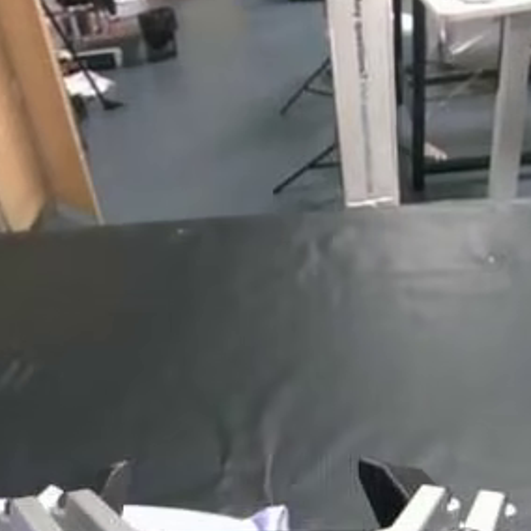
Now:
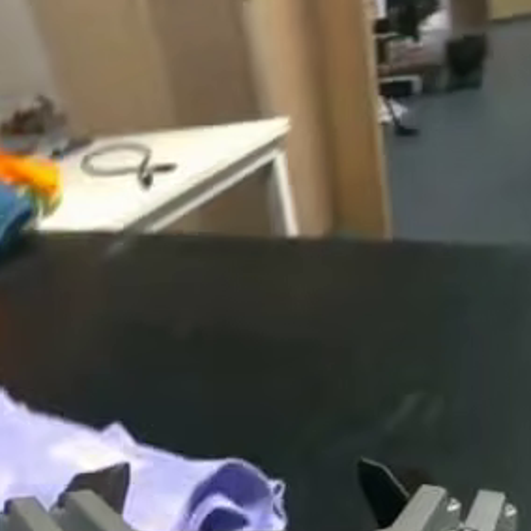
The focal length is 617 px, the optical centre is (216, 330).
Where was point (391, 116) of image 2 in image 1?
[95, 91]
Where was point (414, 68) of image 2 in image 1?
[113, 40]
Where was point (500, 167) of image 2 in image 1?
[195, 134]
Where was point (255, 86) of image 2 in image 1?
out of view
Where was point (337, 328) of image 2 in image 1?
out of view
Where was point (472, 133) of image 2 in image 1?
[170, 103]
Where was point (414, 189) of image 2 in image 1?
[122, 161]
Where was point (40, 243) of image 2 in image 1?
out of view
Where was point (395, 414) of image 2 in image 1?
[0, 380]
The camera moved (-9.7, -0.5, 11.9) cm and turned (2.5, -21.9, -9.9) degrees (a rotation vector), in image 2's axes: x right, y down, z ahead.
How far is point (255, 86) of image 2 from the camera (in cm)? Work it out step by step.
Match in image 1: out of view, so can't triangulate
Estimated depth ~ 202.9 cm
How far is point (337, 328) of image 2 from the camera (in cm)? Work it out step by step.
Match in image 1: out of view, so can't triangulate
Estimated depth ~ 49.2 cm
